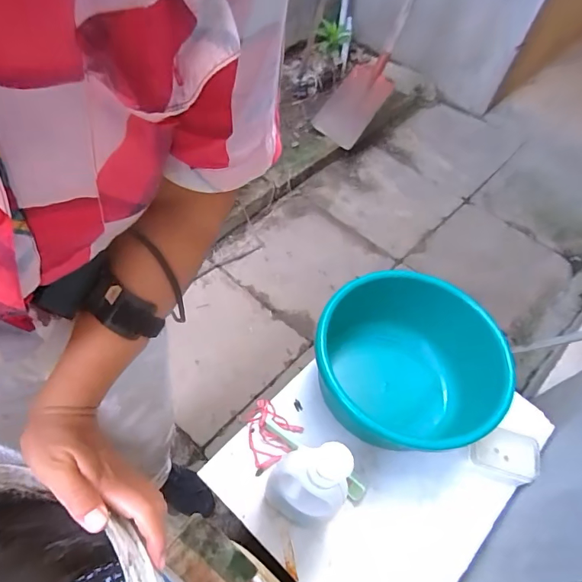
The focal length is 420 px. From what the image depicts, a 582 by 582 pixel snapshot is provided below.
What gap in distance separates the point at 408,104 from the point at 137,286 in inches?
87.62

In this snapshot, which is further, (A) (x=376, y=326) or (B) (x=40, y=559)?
(A) (x=376, y=326)

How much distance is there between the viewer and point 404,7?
174.3cm

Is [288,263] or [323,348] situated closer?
[323,348]

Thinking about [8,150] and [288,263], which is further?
[288,263]

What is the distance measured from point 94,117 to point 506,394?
75.0 centimetres

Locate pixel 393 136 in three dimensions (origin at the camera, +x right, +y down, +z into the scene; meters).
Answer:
(0.445, -0.667, 2.114)

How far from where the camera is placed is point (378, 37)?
1.803m

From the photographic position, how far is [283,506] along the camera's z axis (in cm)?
67.6

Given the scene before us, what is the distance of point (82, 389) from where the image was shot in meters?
0.325

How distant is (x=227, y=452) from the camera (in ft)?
2.455

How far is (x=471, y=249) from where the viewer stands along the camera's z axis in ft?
5.650

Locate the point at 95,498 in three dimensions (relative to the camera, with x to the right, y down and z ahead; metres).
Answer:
(-0.147, 0.156, 0.284)

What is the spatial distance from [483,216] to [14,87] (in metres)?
1.865

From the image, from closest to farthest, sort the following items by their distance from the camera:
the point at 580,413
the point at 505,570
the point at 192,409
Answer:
the point at 505,570 < the point at 580,413 < the point at 192,409

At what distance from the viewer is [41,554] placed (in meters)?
0.446

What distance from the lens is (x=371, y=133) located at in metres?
2.095

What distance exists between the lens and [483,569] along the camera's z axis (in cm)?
67.5

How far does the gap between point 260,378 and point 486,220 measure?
1.134m

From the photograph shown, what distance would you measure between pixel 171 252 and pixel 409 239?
1.406 metres

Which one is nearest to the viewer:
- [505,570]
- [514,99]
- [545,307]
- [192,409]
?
[505,570]

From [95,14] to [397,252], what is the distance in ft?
4.969

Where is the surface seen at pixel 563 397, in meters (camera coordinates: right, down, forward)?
(0.578, 0.239, 0.952)
